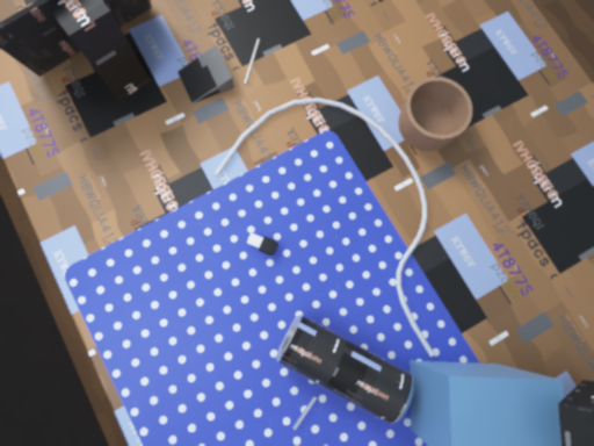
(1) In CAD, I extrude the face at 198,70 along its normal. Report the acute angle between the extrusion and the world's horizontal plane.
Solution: 69°
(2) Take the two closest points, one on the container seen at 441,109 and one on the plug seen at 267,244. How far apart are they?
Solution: 0.20 m
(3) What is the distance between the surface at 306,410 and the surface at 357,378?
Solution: 0.08 m
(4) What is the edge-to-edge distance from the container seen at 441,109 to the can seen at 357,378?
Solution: 0.24 m
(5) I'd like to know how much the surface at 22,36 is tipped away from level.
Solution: 68°
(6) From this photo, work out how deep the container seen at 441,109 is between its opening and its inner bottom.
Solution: 0.04 m
